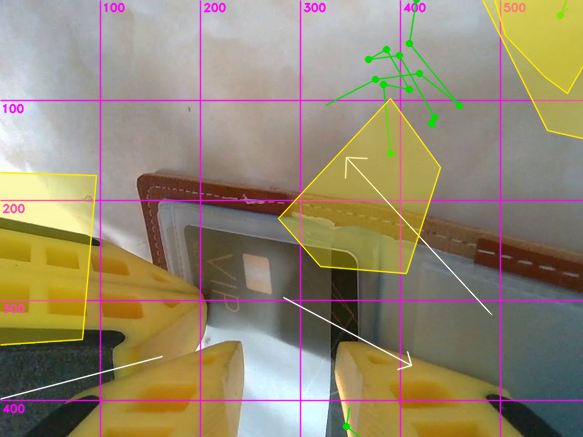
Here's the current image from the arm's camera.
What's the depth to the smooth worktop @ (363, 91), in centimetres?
7.4 cm
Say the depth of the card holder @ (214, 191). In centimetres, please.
9.9 cm
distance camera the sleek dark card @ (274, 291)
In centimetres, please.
9.7 cm
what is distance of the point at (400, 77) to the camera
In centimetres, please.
6.9 cm
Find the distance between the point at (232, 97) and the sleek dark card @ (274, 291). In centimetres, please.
5.2 cm
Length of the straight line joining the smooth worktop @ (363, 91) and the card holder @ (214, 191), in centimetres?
4.8 cm
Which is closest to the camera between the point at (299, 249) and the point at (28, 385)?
The point at (28, 385)
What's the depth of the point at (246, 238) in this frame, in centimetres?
9.7 cm
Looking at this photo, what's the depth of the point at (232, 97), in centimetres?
9.1 cm
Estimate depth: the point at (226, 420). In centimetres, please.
7.3 cm
